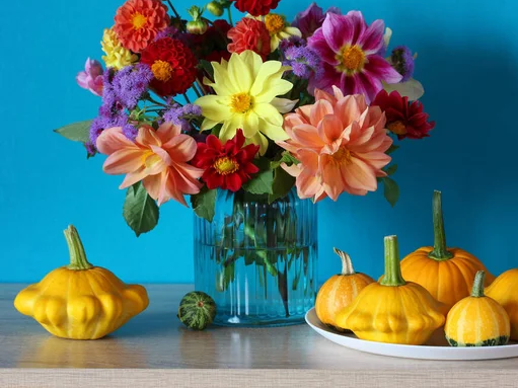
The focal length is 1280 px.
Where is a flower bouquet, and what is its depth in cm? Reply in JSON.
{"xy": [247, 127], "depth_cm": 123.4}
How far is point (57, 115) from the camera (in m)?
1.514
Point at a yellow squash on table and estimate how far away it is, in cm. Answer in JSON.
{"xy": [81, 298], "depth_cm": 121.2}
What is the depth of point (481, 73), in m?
1.492
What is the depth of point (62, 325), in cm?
122.0
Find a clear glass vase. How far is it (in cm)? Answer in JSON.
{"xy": [257, 258], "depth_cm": 129.2}
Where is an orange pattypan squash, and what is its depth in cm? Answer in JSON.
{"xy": [443, 265], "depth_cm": 125.7}
